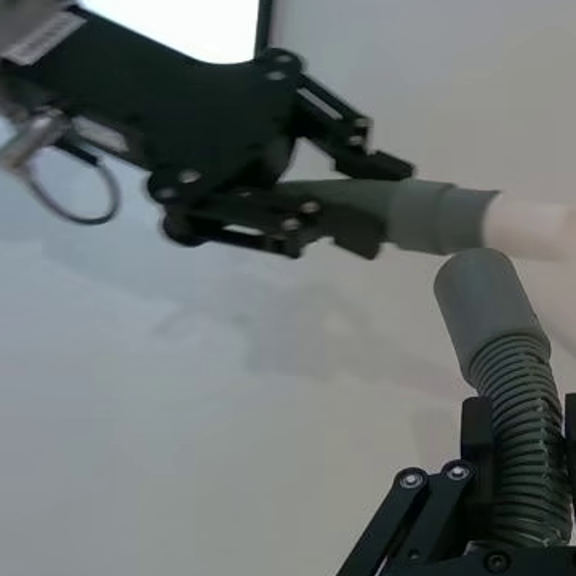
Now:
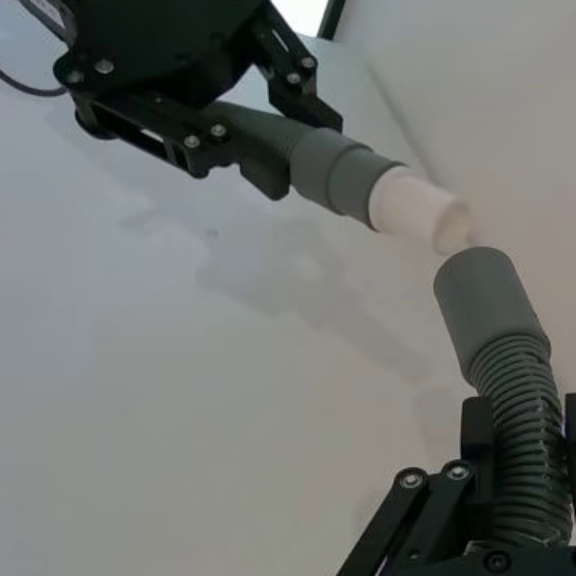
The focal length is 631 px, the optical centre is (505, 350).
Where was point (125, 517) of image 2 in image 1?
out of view
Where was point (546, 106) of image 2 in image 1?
[491, 120]
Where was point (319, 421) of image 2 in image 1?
[381, 482]
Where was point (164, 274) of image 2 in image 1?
[171, 386]
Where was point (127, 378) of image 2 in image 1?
[180, 500]
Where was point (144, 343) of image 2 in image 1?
[182, 460]
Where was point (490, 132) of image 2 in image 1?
[436, 159]
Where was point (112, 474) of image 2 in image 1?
out of view
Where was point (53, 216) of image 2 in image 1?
[35, 362]
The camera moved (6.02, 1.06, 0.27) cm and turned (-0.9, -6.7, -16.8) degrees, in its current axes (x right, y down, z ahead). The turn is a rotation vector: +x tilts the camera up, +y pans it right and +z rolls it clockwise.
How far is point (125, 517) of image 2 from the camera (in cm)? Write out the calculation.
In image 1: out of view, so can't triangulate
Estimated depth ~ 28.8 cm
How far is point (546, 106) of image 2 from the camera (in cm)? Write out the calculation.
In image 1: (491, 120)
Lens distortion: small
With the camera's turn undone = (491, 120) rotated by (0.9, 6.7, 16.8) degrees = (634, 123)
Parallax in x = 634 - 546 = 88 px
Pixels from centre = 634 - 505 = 129 px
Depth = (focal length * move right - pixels from centre * move ahead) / parallax = (631 * 6.02 - 129 * 0.27) / 88 = (3798.62 - 34.83) / 88 = 3763.79 / 88 = 42.8 cm
